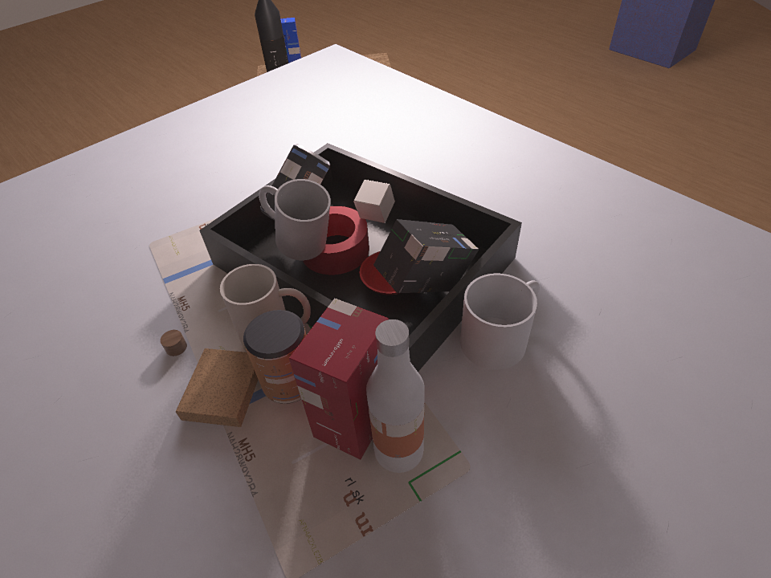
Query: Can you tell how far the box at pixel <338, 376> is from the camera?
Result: Its depth is about 514 mm.
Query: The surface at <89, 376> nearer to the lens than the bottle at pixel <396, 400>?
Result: No
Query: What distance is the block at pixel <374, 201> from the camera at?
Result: Its depth is about 816 mm.
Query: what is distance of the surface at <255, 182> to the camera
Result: Looks like 1031 mm.
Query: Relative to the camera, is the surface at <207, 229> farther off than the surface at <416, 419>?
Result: Yes
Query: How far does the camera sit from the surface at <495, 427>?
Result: It's 656 mm away.
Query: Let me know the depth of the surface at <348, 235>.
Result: 901 mm.
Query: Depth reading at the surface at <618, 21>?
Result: Roughly 3079 mm.
